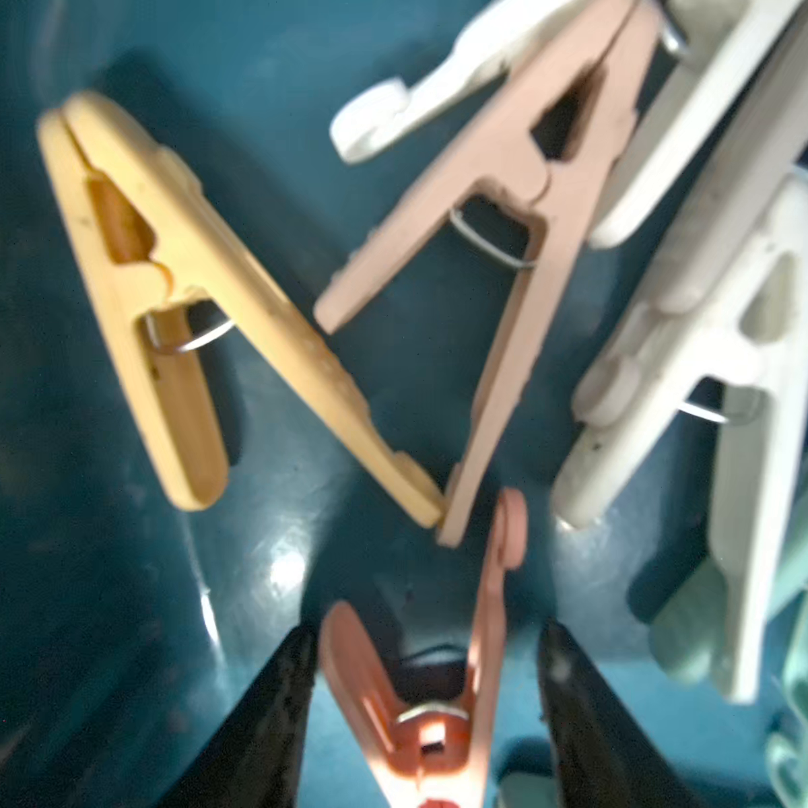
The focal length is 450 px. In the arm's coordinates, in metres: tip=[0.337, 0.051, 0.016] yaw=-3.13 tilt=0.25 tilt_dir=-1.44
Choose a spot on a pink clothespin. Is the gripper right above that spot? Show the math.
Pink clothespin: at (427, 745)
Going straight down, the gripper lands at: (417, 652)
Gap right in the image ≈ 0.002 m
Gap up in the image ≈ -0.012 m
Image right, in the arm's axes = (cos(yaw), sin(yaw)) = (cos(-3.13), sin(-3.13)) = (-1.000, -0.012)
Image up, in the arm's axes = (-sin(yaw), cos(yaw)) = (0.012, -1.000)
Move = gap right × image right + gap up × image up = 0.002 × (-1.000, -0.012) + (-0.012) × (0.012, -1.000) = (-0.002, 0.012) m
Goal = tip + move = (0.337, 0.051) + (-0.002, 0.012) = (0.335, 0.063) m
Distance to move = √((-0.002)² + 0.012²) = 0.012 m
Lined up (within 0.02 m)? 0.012 < 0.02, so yes
